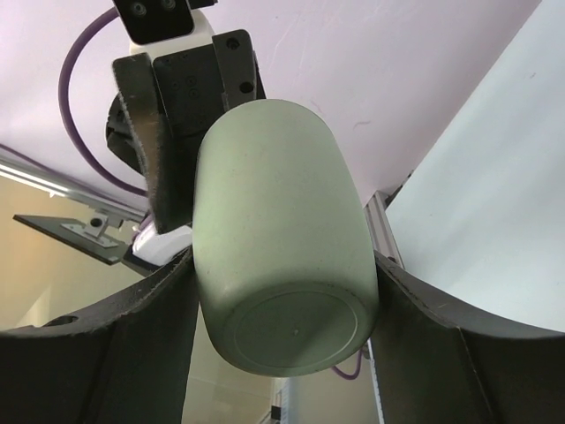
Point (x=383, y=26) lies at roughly 591 millimeters from the camera.
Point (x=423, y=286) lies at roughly 98 millimeters from the camera.
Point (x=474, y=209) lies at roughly 474 millimeters from the camera.
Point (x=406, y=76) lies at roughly 639 millimeters from the camera.
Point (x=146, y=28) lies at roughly 214 millimeters from the camera.
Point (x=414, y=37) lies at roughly 599 millimeters from the camera.
